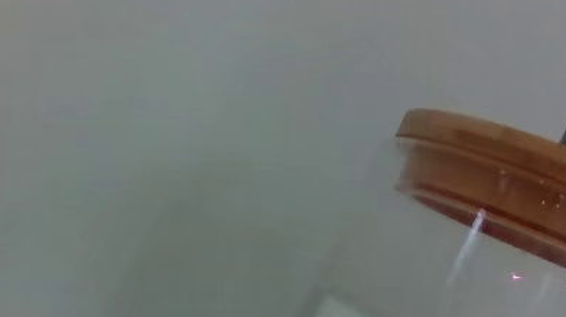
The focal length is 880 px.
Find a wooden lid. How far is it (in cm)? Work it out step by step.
Pixel: (536, 193)
Edges: (503, 239), (541, 138)
Apparent size = √((541 - 503)² + (239 - 138)²) = 108 px
Real size ≈ 4.0 cm
Depth = focal length × real size / apparent size = 880 × 4.0 / 108 = 32.6 cm
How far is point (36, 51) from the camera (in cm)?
42.4
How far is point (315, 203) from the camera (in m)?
0.513
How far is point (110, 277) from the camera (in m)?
0.477
